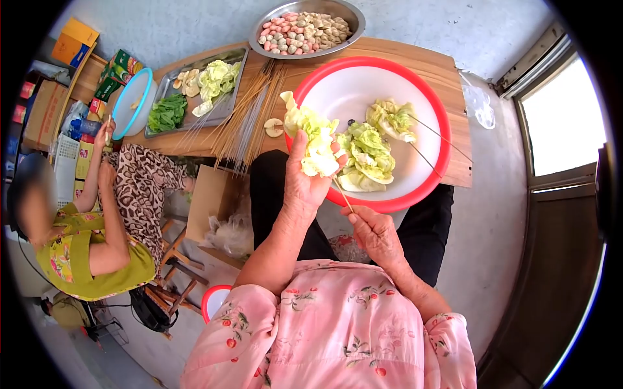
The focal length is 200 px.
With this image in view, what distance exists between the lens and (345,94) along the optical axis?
491 millimetres

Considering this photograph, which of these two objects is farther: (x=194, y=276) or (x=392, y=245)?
(x=194, y=276)

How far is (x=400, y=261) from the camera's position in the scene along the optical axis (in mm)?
267

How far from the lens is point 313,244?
0.431 meters

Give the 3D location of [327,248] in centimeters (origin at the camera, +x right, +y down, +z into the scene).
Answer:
(4.5, 12.7, 44.4)

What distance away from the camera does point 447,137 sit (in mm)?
348

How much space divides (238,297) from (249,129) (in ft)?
1.518

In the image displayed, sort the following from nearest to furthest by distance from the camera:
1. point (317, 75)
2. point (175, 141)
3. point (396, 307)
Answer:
1. point (396, 307)
2. point (317, 75)
3. point (175, 141)

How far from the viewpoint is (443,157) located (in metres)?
0.348

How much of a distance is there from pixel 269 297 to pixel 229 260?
453mm

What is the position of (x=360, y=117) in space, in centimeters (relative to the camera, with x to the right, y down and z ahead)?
(14.4, -20.7, 50.6)

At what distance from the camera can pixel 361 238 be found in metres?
0.290

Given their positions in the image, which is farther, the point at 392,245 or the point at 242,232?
the point at 242,232

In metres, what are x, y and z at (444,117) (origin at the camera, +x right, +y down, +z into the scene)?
(0.310, -0.173, 0.350)

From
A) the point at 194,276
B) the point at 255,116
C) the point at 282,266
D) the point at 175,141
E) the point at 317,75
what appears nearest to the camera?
the point at 282,266

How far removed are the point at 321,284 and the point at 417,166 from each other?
36.7 centimetres

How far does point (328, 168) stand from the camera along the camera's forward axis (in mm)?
302

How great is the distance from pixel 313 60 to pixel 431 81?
1.273ft

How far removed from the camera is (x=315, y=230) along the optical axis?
0.441 meters

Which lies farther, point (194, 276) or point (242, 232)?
point (194, 276)

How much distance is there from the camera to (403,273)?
268 mm

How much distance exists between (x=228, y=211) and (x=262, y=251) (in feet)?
1.843

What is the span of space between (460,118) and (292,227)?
1.895ft
